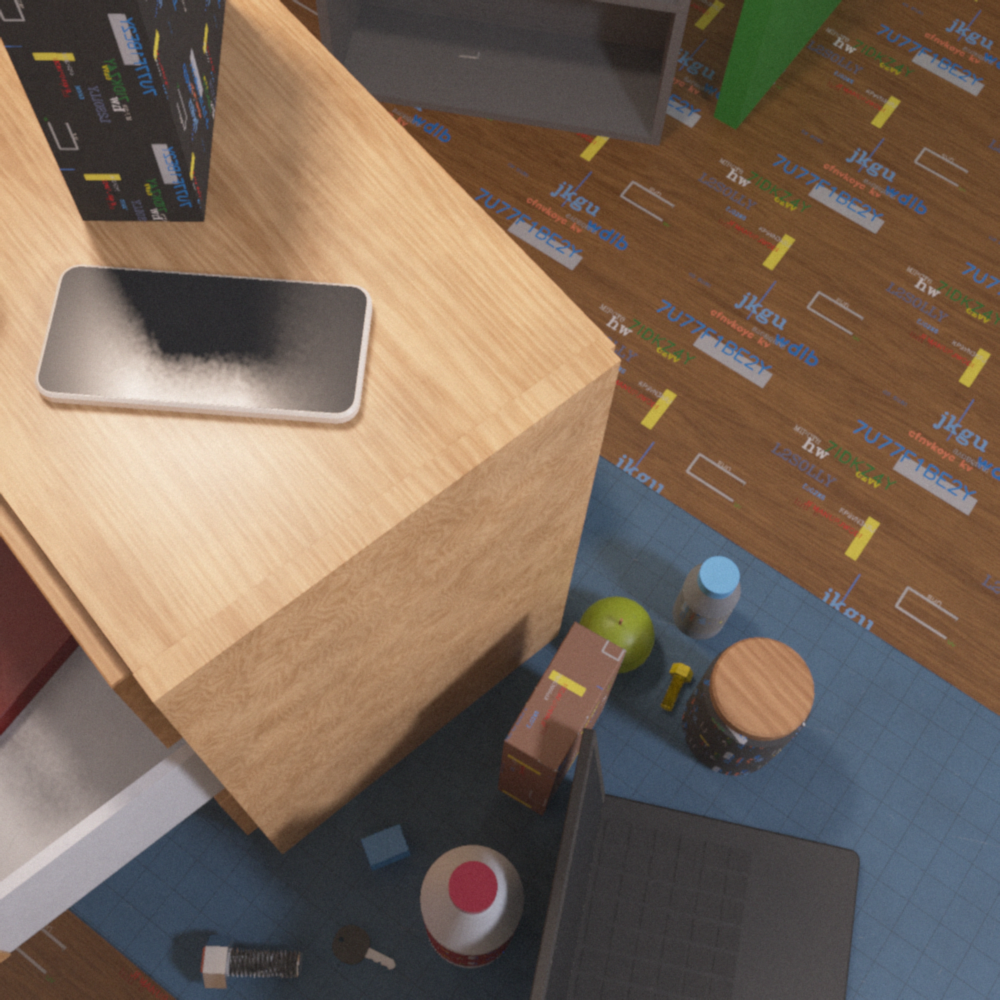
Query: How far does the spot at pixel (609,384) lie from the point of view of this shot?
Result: The camera is separated from the spot at pixel (609,384) by 0.659 metres.
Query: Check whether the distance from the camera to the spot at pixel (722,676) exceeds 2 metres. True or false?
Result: false
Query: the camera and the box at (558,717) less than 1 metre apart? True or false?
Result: true
